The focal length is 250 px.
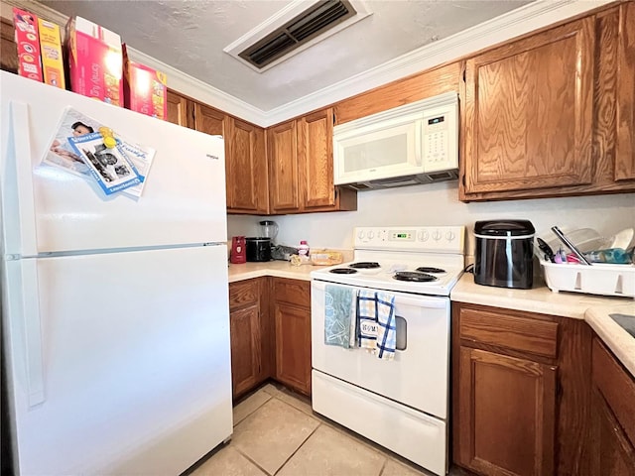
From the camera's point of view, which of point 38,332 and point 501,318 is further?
point 501,318

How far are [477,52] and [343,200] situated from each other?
3.79 ft

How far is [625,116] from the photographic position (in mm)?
1043

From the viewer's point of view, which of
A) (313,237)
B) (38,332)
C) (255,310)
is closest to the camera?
(38,332)

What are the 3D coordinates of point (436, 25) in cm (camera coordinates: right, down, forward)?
(70, -126, 149)

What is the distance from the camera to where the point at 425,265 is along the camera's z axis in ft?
5.63

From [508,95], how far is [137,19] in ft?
6.64

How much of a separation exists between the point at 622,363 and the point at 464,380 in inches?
23.4

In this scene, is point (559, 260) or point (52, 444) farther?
point (559, 260)

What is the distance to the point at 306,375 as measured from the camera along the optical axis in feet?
5.66

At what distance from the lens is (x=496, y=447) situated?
1.11 m

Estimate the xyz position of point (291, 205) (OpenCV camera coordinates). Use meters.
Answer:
(-0.23, -0.28, 2.20)

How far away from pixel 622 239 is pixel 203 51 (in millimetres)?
2483

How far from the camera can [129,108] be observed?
44.7 inches

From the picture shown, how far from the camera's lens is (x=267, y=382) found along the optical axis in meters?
2.00

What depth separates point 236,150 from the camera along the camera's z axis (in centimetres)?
208

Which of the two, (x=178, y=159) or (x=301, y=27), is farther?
(x=301, y=27)

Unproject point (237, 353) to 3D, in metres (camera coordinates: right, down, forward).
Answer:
(-0.54, 0.78, 1.69)

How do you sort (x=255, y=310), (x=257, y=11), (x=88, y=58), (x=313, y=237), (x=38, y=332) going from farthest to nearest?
(x=313, y=237), (x=255, y=310), (x=257, y=11), (x=88, y=58), (x=38, y=332)

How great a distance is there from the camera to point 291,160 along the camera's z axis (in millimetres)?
2170

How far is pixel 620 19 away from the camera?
1047mm

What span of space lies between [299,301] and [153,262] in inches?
37.3

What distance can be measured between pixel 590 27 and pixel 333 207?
154 centimetres
